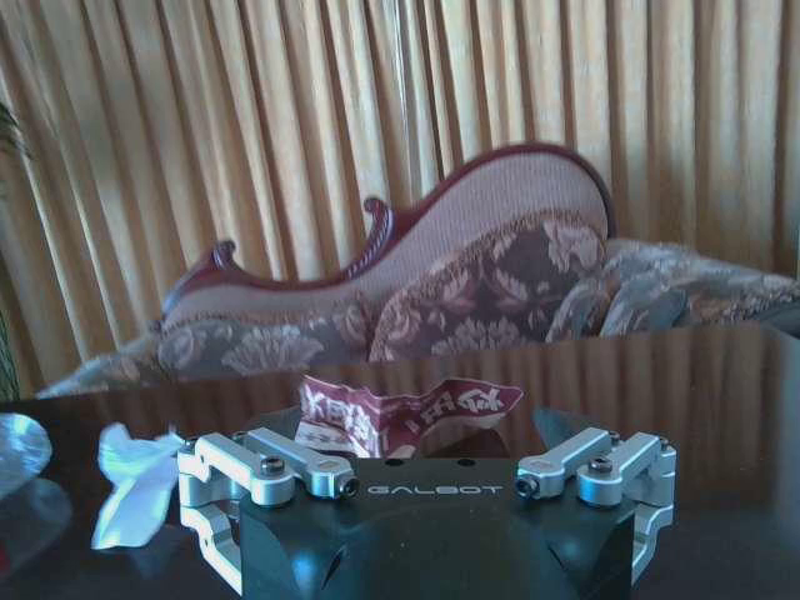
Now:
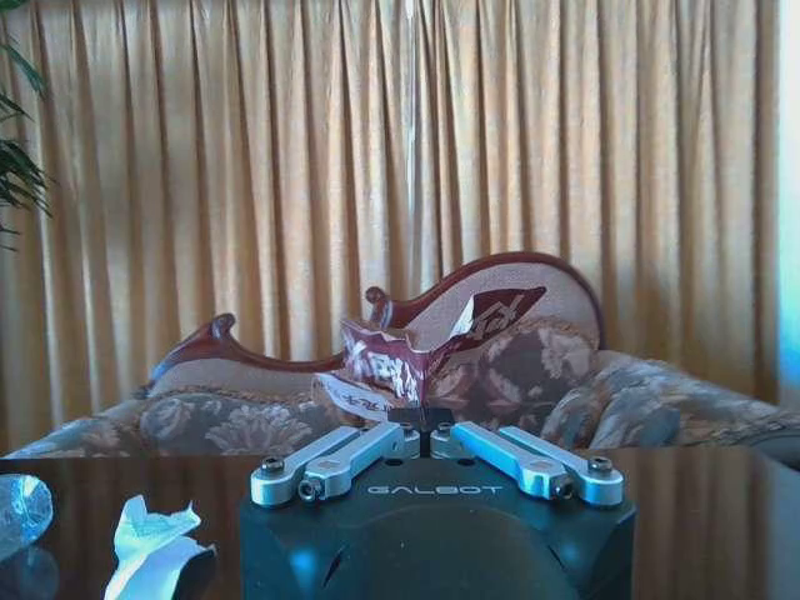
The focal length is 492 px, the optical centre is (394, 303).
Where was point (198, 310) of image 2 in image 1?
[199, 239]
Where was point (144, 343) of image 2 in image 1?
[152, 278]
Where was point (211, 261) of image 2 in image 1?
[205, 188]
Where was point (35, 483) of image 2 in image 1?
[27, 421]
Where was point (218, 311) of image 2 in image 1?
[219, 238]
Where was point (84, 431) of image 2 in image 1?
[105, 368]
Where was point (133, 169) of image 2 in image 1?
[106, 97]
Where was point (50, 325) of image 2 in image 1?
[58, 270]
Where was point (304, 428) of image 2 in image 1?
[316, 345]
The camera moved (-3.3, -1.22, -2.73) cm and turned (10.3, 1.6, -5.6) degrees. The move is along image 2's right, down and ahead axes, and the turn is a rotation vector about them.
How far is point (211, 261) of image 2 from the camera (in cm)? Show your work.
Same point in image 1: (205, 188)
Lens distortion: small
Without the rotation = (205, 188) rotated by (-10.3, -1.6, 5.6) degrees = (202, 260)
Parallax in x = 202 - 211 = -9 px, too small to triangulate
Estimated depth: about 233.6 cm
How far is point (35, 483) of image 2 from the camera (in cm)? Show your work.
Same point in image 1: (27, 421)
Lens distortion: small
Without the rotation = (27, 421) rotated by (-10.3, -1.6, 5.6) degrees = (-32, 482)
Parallax in x = -32 - 35 = -67 px
Pixels from centre = -32 - 394 = -426 px
Depth = (focal length * move right - pixels from centre * move ahead) / parallax = (492 * (-3.3) - (-426) * (-2.73)) / (-67) = (-1623.6 - 1162.98) / (-67) = -2786.58 / (-67) = 41.6 cm
